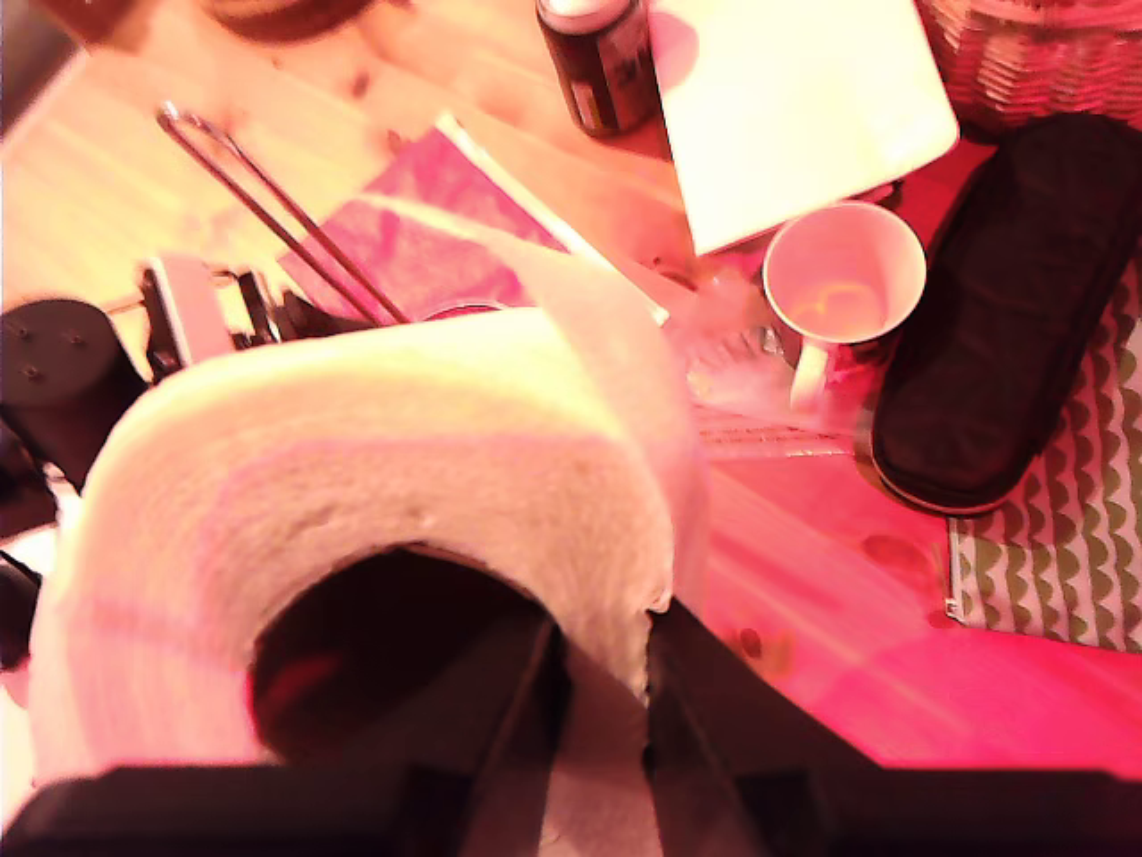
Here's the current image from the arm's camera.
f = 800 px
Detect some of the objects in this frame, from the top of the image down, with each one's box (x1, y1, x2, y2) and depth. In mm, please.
- wicker basket: [917, 0, 1142, 130], 448 mm
- dark drink can: [537, 0, 658, 136], 498 mm
- white notebook: [650, 0, 958, 254], 476 mm
- black pencil case: [873, 114, 1142, 514], 432 mm
- pink paper booklet: [280, 114, 608, 320], 583 mm
- white mug: [762, 202, 926, 411], 492 mm
- patterned fabric pouch: [948, 255, 1142, 653], 419 mm
- clear plastic bag: [666, 309, 885, 459], 507 mm

